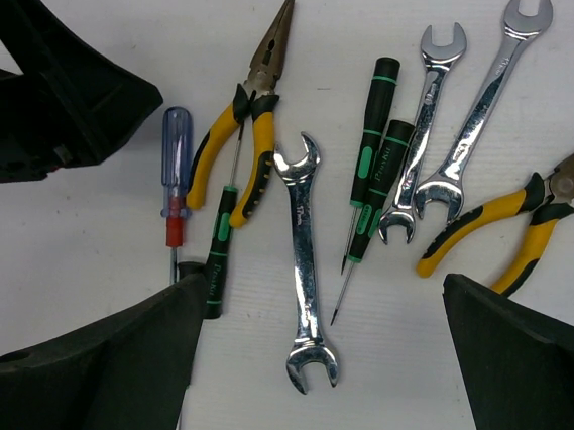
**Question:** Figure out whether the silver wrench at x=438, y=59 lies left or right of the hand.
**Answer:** For the silver wrench at x=438, y=59, it's right.

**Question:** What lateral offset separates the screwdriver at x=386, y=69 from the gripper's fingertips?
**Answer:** 4.1 centimetres to the right.

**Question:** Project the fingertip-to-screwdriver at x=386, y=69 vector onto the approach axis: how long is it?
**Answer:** 16.0 centimetres from the fingertips.

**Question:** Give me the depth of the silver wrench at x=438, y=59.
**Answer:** Maybe 25.8 centimetres.

